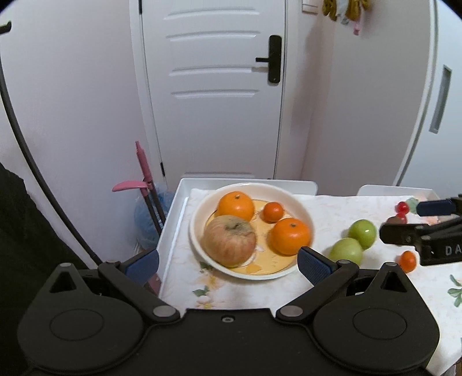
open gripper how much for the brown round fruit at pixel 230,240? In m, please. 0.069m
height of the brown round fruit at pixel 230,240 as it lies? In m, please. 0.066m
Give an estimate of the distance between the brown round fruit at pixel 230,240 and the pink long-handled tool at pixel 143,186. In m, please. 0.371m
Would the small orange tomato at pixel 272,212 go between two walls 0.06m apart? yes
